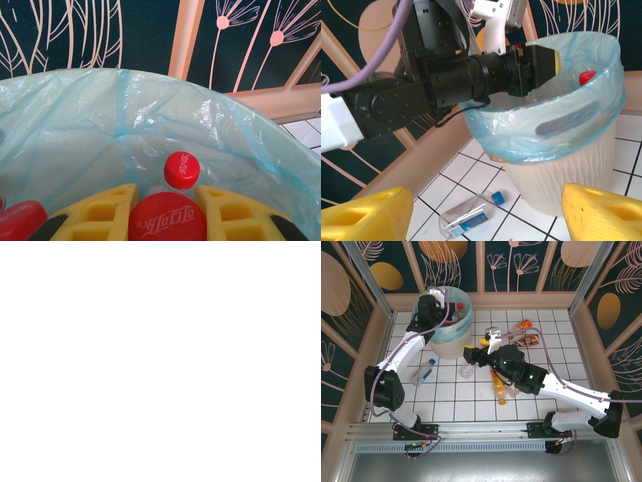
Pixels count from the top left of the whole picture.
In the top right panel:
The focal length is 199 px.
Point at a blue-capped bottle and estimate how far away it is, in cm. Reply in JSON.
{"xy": [469, 217], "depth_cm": 45.1}
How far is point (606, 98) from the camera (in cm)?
24.1
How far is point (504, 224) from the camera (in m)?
0.45
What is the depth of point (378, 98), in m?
0.19
